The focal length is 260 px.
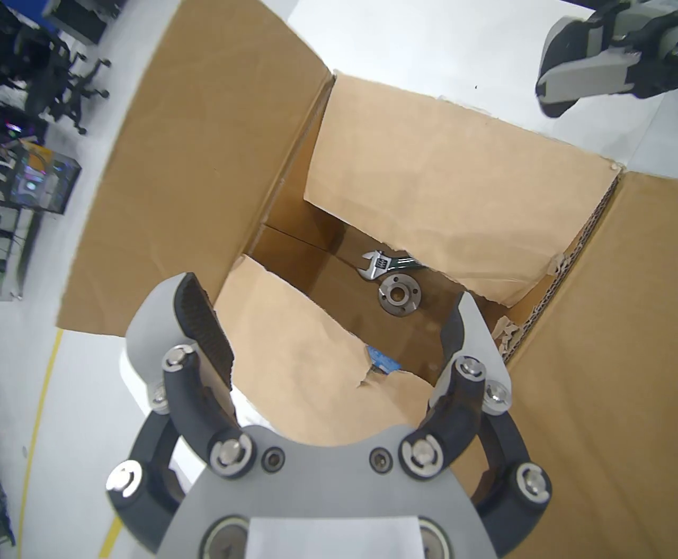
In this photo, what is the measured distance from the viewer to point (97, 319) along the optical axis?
0.217 meters

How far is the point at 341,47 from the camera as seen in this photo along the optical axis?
410 mm

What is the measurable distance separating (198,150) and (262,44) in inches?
3.92

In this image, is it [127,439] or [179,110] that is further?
[127,439]

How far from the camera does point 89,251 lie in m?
0.191

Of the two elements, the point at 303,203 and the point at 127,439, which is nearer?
the point at 303,203

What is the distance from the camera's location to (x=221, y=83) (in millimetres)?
191

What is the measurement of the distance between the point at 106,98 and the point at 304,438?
3032 mm

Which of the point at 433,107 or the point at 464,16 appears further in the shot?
the point at 464,16

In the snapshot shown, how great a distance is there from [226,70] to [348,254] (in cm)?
25.6

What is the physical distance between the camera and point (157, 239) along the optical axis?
0.216 meters

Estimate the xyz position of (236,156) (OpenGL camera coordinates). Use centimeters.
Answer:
(-8.3, 11.1, -22.2)

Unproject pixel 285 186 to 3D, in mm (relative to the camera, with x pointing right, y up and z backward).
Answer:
(-46, 99, -261)

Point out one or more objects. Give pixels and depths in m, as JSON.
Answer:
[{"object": "adjustable wrench", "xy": [377, 263], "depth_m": 0.364}, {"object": "round metal flange", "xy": [400, 295], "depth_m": 0.350}]

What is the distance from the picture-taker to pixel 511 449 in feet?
0.226

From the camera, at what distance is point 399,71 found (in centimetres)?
37.0

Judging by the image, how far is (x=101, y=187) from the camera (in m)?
0.178

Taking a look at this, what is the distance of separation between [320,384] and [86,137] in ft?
10.030
